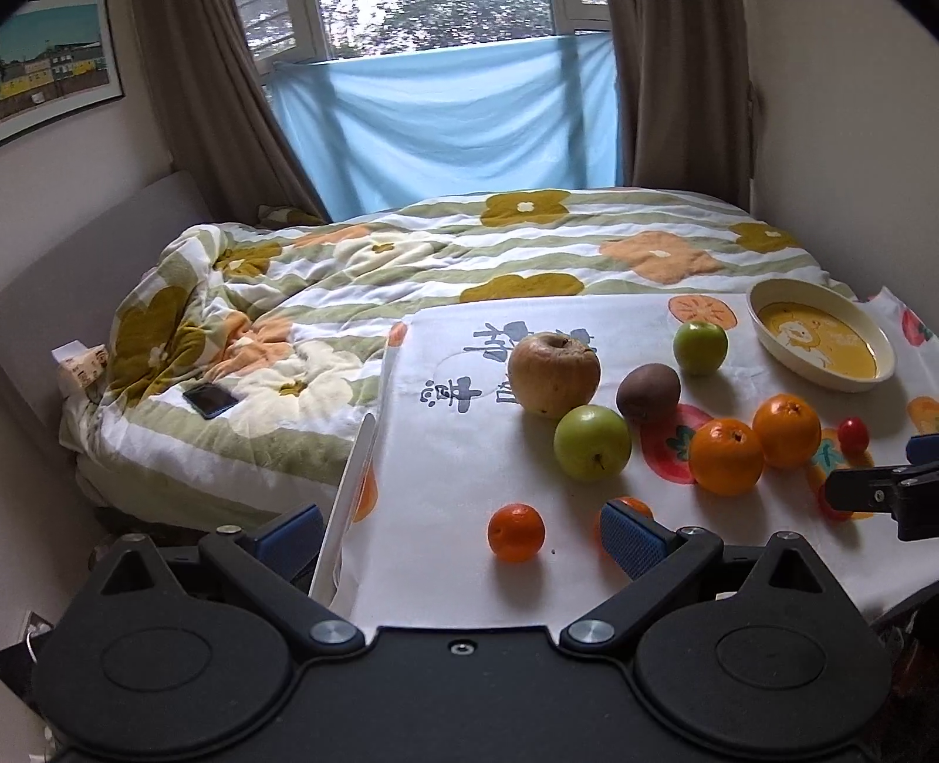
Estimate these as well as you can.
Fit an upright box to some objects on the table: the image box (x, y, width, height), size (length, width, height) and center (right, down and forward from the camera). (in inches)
large orange: [688, 418, 76, 79], [2.1, 1.7, 1.8], [7.1, 2.3, 10.6] in
large orange: [487, 503, 58, 60], [1.4, 1.1, 1.2], [1.2, 3.8, 10.3] in
green apple: [553, 404, 79, 77], [2.0, 1.6, 1.8], [3.4, 2.0, 11.7] in

